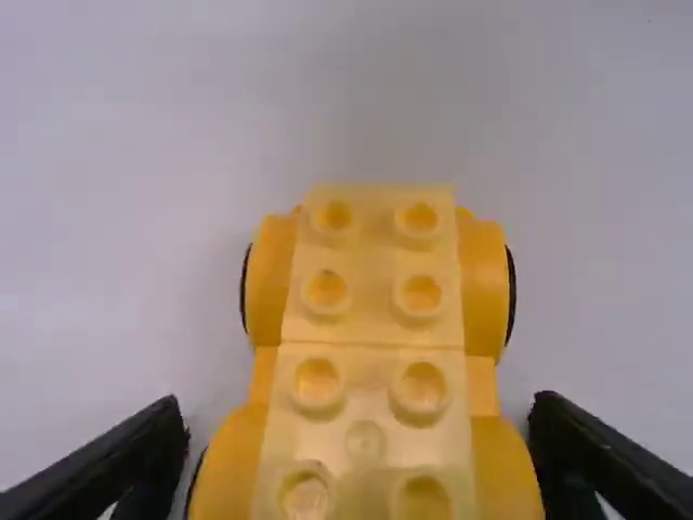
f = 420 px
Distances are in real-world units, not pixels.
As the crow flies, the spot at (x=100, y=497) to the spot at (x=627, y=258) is 5.5 inches.
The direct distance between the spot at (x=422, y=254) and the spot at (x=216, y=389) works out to 2.6 inches.
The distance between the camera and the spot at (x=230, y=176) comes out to 5.9 inches.
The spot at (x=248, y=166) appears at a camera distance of 6.0 inches.
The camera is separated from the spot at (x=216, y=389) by 4.3 inches.
